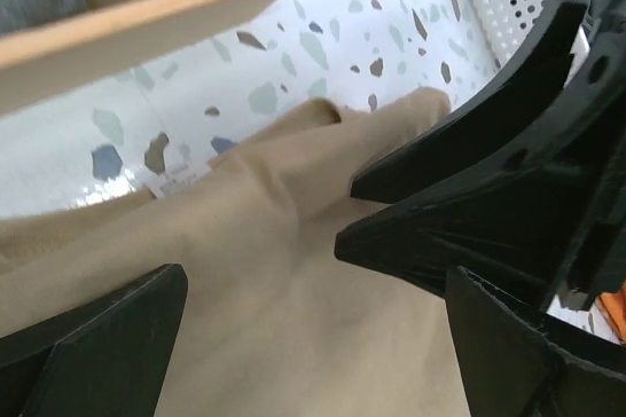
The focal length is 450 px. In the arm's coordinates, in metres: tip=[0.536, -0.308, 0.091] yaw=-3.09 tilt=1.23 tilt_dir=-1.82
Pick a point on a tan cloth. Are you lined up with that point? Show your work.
Tan cloth: at (314, 363)
Going straight down, the gripper lands at: (242, 284)
Gap right in the image ≈ 0.044 m
Gap up in the image ≈ -0.032 m
Image right, in the arm's axes = (cos(yaw), sin(yaw)) = (cos(-3.09), sin(-3.09)) = (-0.999, -0.052)
Image up, in the arm's axes = (-sin(yaw), cos(yaw)) = (0.052, -0.999)
Move = gap right × image right + gap up × image up = 0.044 × (-0.999, -0.052) + (-0.032) × (0.052, -0.999) = (-0.046, 0.030) m
New position = tip + move = (0.536, -0.308) + (-0.046, 0.030) = (0.490, -0.278) m
Length of the move = √((-0.046)² + 0.030²) = 0.055 m
Lined up (within 0.02 m)? 0.055 ≥ 0.02, so no
